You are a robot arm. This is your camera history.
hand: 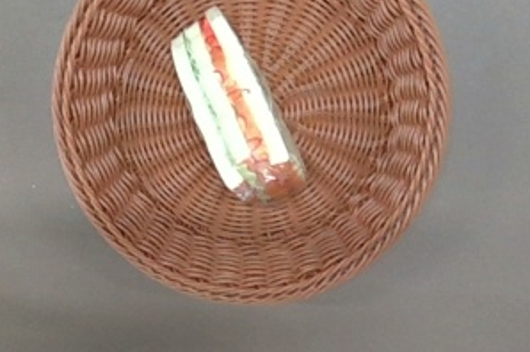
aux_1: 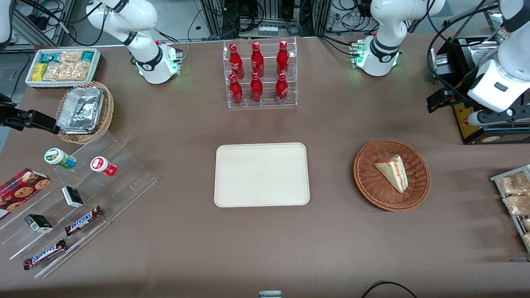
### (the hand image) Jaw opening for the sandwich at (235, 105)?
~5.2 centimeters

